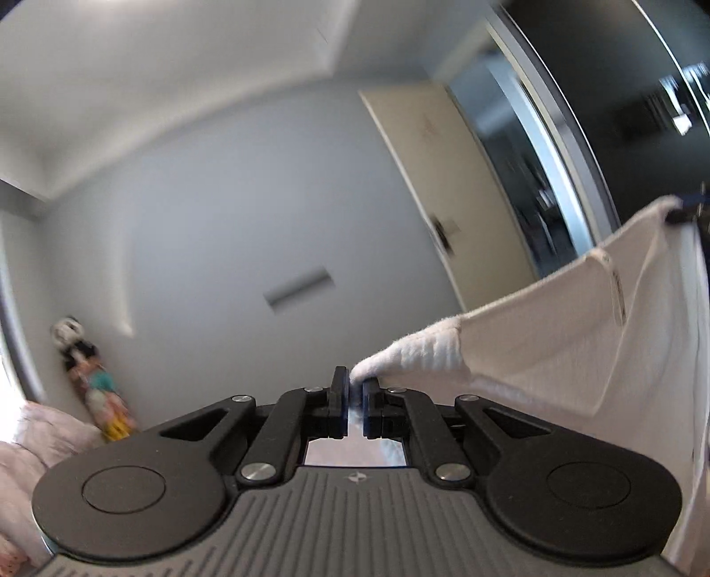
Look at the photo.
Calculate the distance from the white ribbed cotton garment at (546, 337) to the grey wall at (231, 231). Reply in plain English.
The segment joining the white ribbed cotton garment at (546, 337) and the grey wall at (231, 231) has a length of 1.96 meters.
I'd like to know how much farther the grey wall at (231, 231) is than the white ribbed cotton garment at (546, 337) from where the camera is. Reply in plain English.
With the white ribbed cotton garment at (546, 337) set to zero depth, the grey wall at (231, 231) sits at 1.72 meters.
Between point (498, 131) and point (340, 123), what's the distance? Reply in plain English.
The real-world distance between point (498, 131) and point (340, 123) is approximately 2.48 meters.
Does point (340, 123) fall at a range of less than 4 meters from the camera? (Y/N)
Y
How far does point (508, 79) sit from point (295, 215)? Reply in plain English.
distance from point (295, 215) to point (508, 79) is roughly 2.45 meters
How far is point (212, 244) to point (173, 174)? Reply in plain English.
The straight-line distance between point (212, 244) and point (173, 174) is 0.56 meters.
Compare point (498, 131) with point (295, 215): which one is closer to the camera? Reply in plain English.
Of point (498, 131) and point (295, 215), the camera is closer to point (295, 215).
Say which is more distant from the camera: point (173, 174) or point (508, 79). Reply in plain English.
Of point (173, 174) and point (508, 79), the one farther from the camera is point (508, 79).
